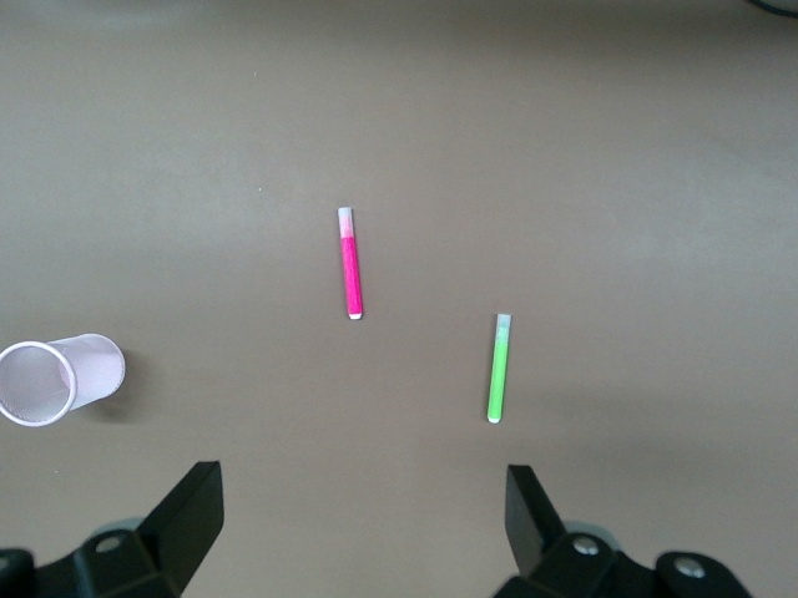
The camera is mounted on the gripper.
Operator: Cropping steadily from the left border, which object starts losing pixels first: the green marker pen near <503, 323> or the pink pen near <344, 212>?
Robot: The pink pen.
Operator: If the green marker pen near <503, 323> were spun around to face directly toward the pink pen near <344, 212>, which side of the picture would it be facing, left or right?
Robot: Left.
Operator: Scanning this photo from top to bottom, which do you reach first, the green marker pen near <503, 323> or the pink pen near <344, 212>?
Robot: The pink pen.
